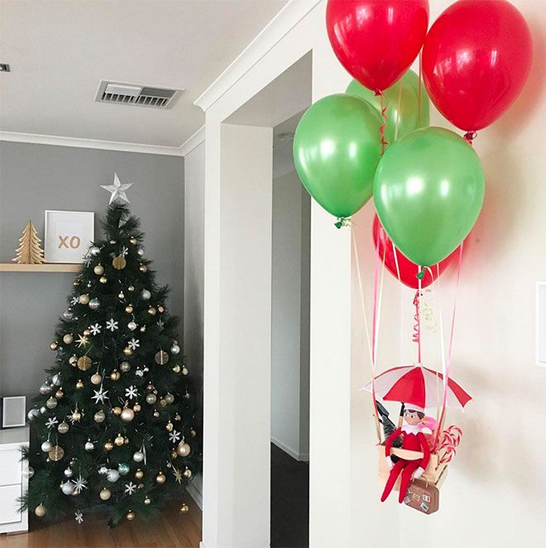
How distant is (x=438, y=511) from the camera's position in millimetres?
1703

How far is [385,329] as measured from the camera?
184 centimetres

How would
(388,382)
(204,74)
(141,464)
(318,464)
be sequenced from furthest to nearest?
(141,464) → (204,74) → (318,464) → (388,382)

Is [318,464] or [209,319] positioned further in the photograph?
[209,319]

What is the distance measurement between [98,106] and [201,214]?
40.0 inches

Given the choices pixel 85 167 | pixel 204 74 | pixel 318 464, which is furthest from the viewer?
pixel 85 167

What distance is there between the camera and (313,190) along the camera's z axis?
133 centimetres

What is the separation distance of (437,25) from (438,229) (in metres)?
0.45

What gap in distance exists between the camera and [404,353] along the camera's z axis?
185 centimetres

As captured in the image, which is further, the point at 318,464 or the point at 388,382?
the point at 318,464

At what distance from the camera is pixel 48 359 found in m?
4.27

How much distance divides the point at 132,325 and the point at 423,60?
8.98 ft

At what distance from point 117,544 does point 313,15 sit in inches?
120

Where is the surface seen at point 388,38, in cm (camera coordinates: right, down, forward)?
(23, -47, 122)

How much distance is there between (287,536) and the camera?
3.66 meters

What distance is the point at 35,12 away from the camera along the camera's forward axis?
7.38 feet

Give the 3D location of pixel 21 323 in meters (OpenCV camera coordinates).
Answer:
(-1.72, 0.34, 4.23)

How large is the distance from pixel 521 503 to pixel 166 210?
3.62 m

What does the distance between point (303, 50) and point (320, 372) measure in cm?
114

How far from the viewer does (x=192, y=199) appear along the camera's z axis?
4.43 m

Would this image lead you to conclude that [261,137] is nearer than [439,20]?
No

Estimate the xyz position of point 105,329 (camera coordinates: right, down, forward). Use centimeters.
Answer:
(-100, 33, 369)

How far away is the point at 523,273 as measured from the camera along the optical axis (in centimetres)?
140
